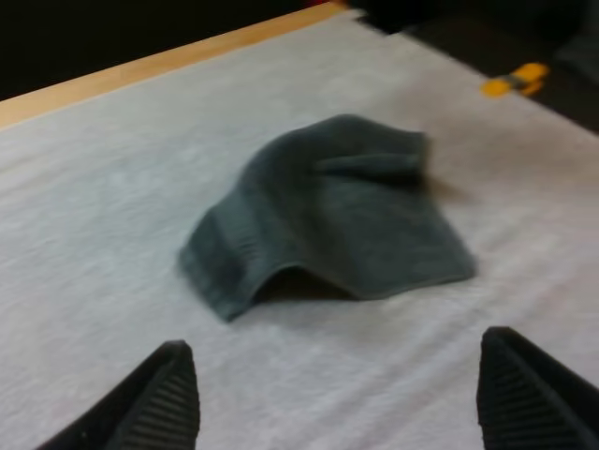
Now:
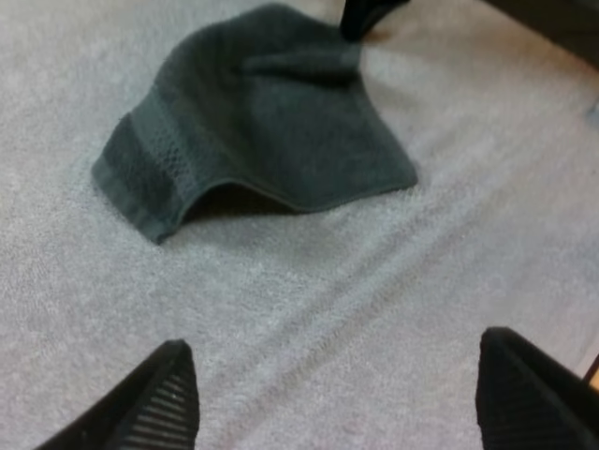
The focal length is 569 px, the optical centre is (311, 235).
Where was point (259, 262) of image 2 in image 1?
[319, 344]
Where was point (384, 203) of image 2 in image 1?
[442, 294]
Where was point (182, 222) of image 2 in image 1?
[252, 303]
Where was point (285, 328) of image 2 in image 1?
[340, 408]
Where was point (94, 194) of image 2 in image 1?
[177, 276]
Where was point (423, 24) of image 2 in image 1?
[486, 131]
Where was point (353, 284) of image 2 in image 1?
[409, 370]
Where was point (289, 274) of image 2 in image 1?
[347, 356]
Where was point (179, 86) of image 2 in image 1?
[256, 184]
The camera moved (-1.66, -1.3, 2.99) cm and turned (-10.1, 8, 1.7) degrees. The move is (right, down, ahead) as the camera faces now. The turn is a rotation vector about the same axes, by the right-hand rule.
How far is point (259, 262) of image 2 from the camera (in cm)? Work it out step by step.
Match in image 1: (319, 344)
Lens distortion: small
Without the rotation = (319, 344) rotated by (10.1, -8, -1.7) degrees = (241, 244)
Shift in x = 241 - 259 = -18 px
Pixels from centre = 241 - 311 = -70 px
Depth = (focal length * move right - pixels from centre * move ahead) / shift = (569 * (-1.66) - (-70) * 2.99) / (-18) = (-944.54 - (-209.3)) / (-18) = -735.24 / (-18) = 40.8 cm
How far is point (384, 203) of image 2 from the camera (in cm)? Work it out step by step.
Match in image 1: (442, 294)
Lens distortion: small
Without the rotation = (442, 294) rotated by (10.1, -8, -1.7) degrees = (360, 190)
Shift in x = 360 - 384 = -24 px
Pixels from centre = 360 - 311 = 49 px
Depth = (focal length * move right - pixels from centre * move ahead) / shift = (569 * (-1.66) - 49 * 2.99) / (-24) = (-944.54 - 146.51) / (-24) = -1091.05 / (-24) = 45.5 cm
